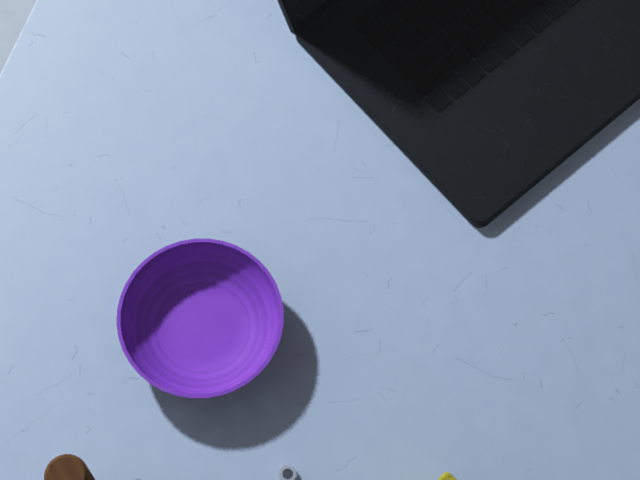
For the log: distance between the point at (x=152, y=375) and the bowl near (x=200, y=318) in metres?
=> 0.06
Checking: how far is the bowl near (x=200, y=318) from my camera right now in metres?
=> 1.30
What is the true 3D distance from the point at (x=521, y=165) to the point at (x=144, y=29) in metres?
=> 0.34
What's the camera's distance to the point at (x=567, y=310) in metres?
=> 1.31
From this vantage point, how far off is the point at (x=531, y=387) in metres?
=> 1.29
